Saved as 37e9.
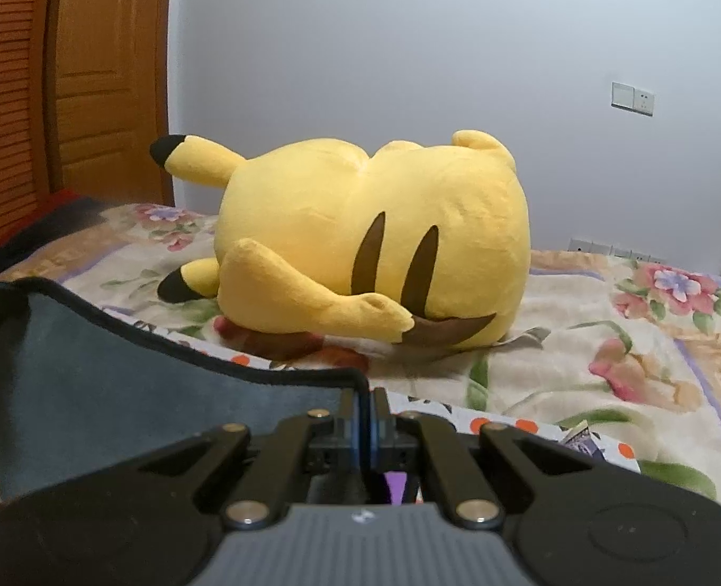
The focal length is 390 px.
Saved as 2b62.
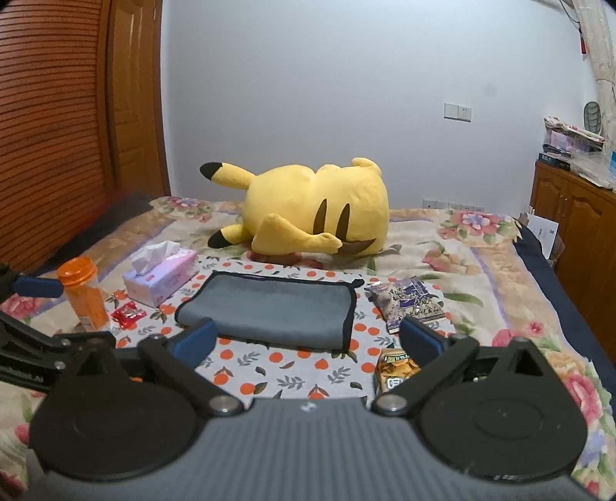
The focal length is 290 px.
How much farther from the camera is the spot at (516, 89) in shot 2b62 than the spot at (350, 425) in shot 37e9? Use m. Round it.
1.10 meters

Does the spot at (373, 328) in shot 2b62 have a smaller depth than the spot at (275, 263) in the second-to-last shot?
no

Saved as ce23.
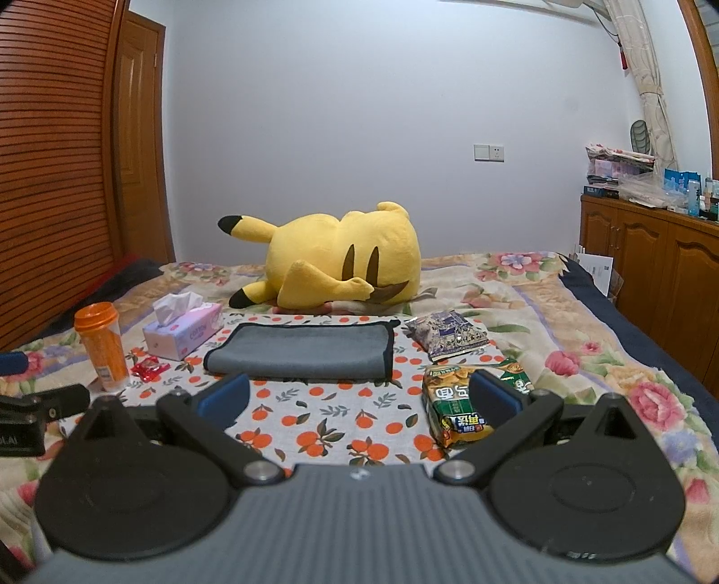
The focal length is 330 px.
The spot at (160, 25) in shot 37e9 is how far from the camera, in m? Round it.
1.39 meters

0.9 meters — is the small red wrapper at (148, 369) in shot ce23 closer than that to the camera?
yes

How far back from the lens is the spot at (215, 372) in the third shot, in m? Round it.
0.50 meters

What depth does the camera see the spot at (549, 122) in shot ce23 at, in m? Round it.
1.52 meters

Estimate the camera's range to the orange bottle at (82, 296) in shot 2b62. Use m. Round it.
0.37 meters

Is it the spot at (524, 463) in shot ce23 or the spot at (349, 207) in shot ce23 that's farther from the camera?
the spot at (349, 207) in shot ce23

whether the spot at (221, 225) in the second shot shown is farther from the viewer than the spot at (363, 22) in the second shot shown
no

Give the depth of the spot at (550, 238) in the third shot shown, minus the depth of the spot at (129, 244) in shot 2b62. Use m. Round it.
0.99 meters

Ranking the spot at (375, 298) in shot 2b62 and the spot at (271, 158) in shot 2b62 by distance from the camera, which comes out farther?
the spot at (271, 158) in shot 2b62

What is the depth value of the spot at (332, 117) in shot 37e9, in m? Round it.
1.47 meters

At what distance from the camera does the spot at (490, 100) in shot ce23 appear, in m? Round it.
1.54 meters

